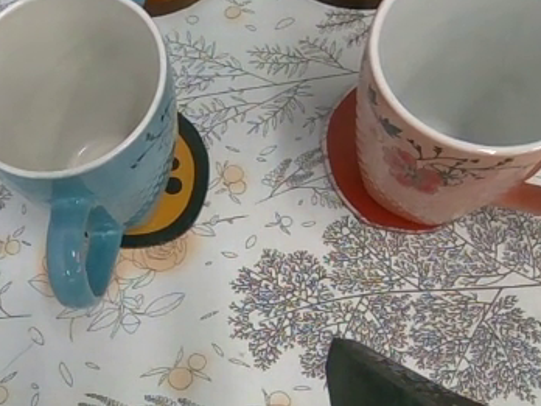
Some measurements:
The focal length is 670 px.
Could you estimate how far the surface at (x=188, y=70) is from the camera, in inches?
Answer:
The distance from the camera to the surface at (x=188, y=70) is 14.6 in.
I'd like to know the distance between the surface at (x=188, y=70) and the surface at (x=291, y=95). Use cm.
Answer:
Going straight from the surface at (x=188, y=70) to the surface at (x=291, y=95) covers 5.7 cm.
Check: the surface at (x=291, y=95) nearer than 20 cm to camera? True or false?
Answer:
False
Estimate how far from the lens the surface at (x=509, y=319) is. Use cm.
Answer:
From the lens, the surface at (x=509, y=319) is about 32.3 cm away.
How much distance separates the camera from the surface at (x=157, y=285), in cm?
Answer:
From the viewpoint of this photo, the surface at (x=157, y=285) is 32.4 cm away.
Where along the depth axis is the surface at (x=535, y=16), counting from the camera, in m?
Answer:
The distance from the camera to the surface at (x=535, y=16) is 0.276 m.
